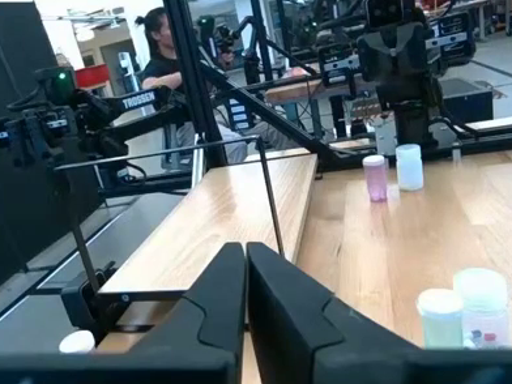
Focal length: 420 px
Operator: In this image, is the white lid @ 438,303 less than 15 cm from the tips of the fingers? Reply YES or NO.
Robot: NO
